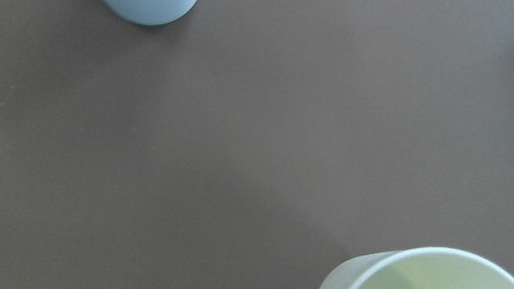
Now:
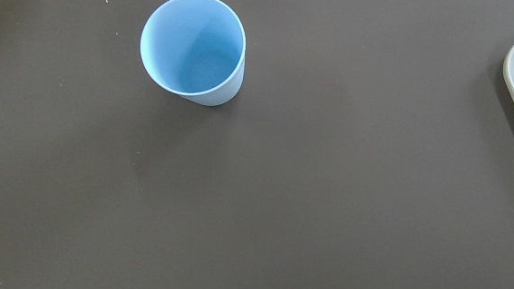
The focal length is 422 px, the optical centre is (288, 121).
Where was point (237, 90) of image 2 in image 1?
[189, 4]
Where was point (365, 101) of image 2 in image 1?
[377, 47]
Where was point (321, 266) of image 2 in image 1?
[296, 286]
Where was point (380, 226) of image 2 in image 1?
[388, 229]
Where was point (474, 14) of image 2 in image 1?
out of view
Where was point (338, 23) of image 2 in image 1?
out of view
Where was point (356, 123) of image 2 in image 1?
[363, 76]
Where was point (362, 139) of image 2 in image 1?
[369, 100]
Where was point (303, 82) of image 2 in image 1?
[290, 10]
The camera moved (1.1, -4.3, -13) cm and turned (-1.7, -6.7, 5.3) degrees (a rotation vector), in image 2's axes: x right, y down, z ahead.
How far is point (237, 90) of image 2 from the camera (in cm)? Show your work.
In image 1: (189, 4)
Lens distortion: small
Without the rotation = (189, 4) rotated by (1.7, 6.7, -5.3) degrees = (229, 0)
Disparity in y = 0 - 90 = -90 px
Pixels from centre = 0 - 121 = -121 px
Depth = (focal length * move down - pixels from centre * move ahead) / disparity = (422 * (-4.3) - (-121) * (-13)) / (-90) = (-1814.6 - 1573) / (-90) = -3387.6 / (-90) = 37.6 cm
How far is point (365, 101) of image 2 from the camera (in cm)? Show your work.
In image 1: (377, 47)
Lens distortion: small
Without the rotation = (377, 47) rotated by (1.7, 6.7, -5.3) degrees = (423, 21)
Disparity in y = 21 - 101 = -80 px
Pixels from centre = 21 - 121 = -100 px
Depth = (focal length * move down - pixels from centre * move ahead) / disparity = (422 * (-4.3) - (-100) * (-13)) / (-80) = (-1814.6 - 1300) / (-80) = -3114.6 / (-80) = 38.9 cm
